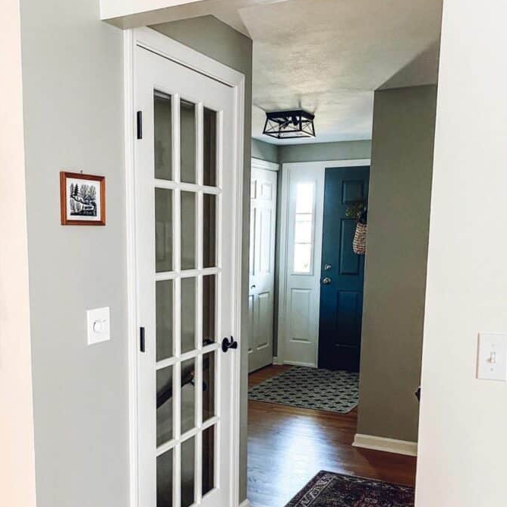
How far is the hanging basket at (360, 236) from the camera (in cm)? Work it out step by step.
Opposite edges: (360, 222), (358, 255)
Actual size ≈ 30.9 cm
Apparent size = √((360 - 358)² + (255 - 222)²) = 33 px
Focal length ≈ 650 px
Distance = focal length · actual size / apparent size = 650 · 30.9 / 33 = 608.6 cm
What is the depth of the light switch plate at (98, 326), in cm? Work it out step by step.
Opposite edges: (97, 308), (98, 343)
Actual size ≈ 11.6 cm
Apparent size = √((98 - 97)² + (343 - 308)²) = 35 px
Distance = focal length · actual size / apparent size = 650 · 11.6 / 35 = 215.4 cm
